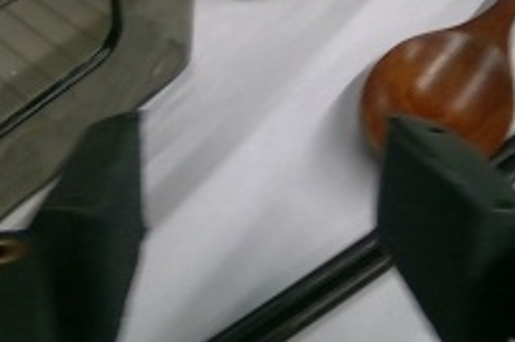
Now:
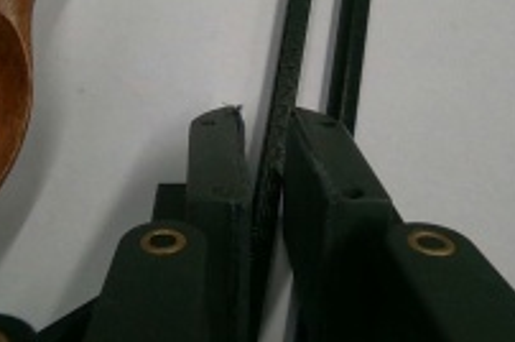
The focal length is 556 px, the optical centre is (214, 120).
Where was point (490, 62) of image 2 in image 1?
out of view
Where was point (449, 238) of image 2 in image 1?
on the gripper
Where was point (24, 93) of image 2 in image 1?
out of view
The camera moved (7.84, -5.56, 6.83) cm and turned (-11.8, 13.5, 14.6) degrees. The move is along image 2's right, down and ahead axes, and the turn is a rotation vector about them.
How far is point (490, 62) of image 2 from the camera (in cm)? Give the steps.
Match in image 1: out of view, so can't triangulate
Estimated depth: about 13.9 cm
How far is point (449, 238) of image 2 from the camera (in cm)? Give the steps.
Match in image 1: it moves with the camera, so can't triangulate
Estimated depth: about 7.0 cm
